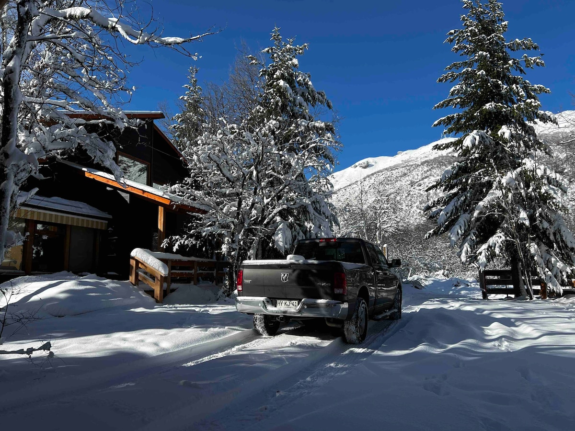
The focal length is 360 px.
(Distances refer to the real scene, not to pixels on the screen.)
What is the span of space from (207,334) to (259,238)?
18.2 ft

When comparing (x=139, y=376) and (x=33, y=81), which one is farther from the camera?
(x=33, y=81)

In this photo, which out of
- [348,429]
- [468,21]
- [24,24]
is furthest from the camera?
[468,21]

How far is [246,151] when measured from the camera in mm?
11656

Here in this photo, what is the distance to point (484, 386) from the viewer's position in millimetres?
3871

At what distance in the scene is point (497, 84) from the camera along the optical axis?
1697cm

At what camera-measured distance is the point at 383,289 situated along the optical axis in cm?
814

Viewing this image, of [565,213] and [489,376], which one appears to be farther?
[565,213]

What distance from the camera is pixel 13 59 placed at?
13.0ft

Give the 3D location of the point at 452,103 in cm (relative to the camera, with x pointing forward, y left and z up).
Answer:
(1825, -835, 568)

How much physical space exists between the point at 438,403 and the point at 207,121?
908 inches

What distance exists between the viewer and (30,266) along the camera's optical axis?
13.3 metres

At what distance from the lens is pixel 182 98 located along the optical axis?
29.1 meters

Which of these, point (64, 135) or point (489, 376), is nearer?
point (489, 376)

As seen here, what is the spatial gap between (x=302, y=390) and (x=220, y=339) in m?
2.73

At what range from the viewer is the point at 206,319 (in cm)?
802

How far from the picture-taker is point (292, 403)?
357 cm

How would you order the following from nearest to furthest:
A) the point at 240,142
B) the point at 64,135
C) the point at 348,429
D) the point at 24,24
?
the point at 348,429 → the point at 24,24 → the point at 64,135 → the point at 240,142

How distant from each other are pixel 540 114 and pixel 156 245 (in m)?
18.2

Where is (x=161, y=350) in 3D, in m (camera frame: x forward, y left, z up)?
(5.47, 1.91, -2.06)

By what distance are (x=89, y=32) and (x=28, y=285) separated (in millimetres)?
7140

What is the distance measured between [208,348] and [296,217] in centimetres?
1103

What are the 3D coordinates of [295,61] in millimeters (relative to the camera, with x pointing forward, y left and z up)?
(19141, -421, 8196)
